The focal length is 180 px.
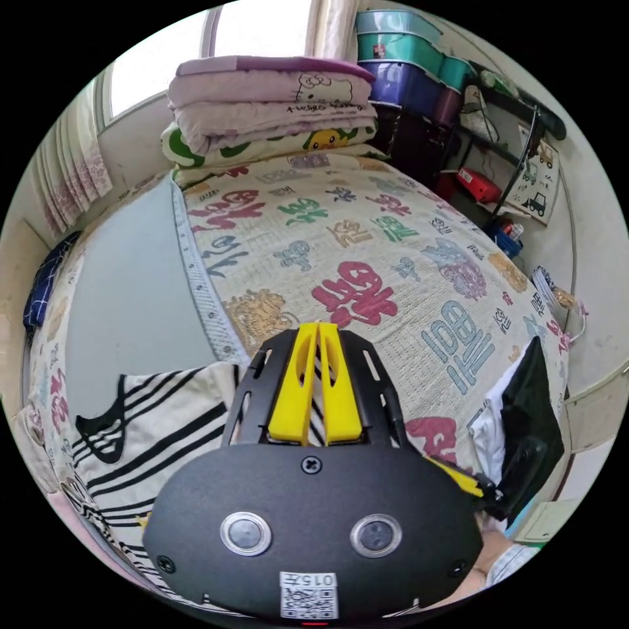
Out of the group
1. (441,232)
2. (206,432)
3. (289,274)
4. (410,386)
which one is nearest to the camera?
(206,432)

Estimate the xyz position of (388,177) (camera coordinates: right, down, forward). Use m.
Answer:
(0.302, -0.601, 0.603)

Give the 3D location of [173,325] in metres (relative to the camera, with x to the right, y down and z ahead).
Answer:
(-0.232, 0.009, 0.247)

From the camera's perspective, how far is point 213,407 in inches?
7.75

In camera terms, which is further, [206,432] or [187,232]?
[187,232]

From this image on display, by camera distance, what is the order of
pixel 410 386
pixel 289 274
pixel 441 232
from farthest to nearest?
pixel 441 232 > pixel 289 274 > pixel 410 386

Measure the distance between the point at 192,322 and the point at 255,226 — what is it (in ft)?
0.834

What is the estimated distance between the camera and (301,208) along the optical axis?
1.368ft

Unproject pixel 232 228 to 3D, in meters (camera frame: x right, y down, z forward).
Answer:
(-0.191, -0.210, 0.369)

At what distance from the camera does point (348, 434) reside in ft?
0.200

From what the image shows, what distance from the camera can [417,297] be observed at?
320 mm

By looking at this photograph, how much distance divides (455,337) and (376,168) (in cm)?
79.7

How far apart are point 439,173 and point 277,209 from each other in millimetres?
1447

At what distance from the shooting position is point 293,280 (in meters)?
0.312

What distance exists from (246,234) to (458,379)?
502mm

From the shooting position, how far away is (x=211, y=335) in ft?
0.821

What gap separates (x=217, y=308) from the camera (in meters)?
0.275

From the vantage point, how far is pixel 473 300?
335mm

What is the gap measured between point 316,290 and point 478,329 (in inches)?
13.82

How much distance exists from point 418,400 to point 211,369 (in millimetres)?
297

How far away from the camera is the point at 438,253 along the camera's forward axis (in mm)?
390

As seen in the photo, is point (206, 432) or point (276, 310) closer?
point (206, 432)

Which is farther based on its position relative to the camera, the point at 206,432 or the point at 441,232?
the point at 441,232
